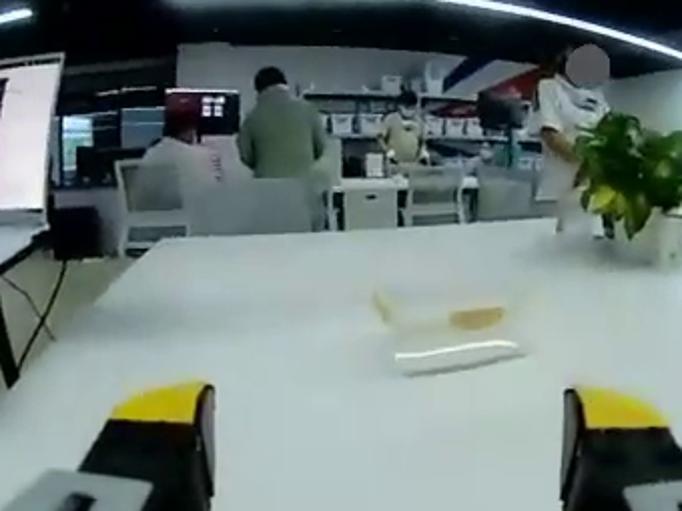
[request] From this vantage point, how far off is the white table at pixel (x=358, y=499)?
A. 25.3 inches B. 16.2 inches C. 39.6 inches D. 10.3 inches
[reply] D
[request] what is distance of the point at (x=656, y=185) to the camera
A. 26.4 inches B. 42.2 inches
[reply] A
[request] Quick check: how far is the white table at pixel (x=358, y=499) from the point at (x=179, y=121)?
A. 27.2 inches B. 116.2 inches C. 56.2 inches
[reply] B
[request] 27 inches — is the point at (x=376, y=353) closer than that to the camera?
A. No B. Yes
[reply] B
[request] What is the true 3D distance from the point at (x=197, y=365) to the point at (x=376, y=353)?
A. 5.6 inches B. 12.0 inches C. 8.2 inches
[reply] C
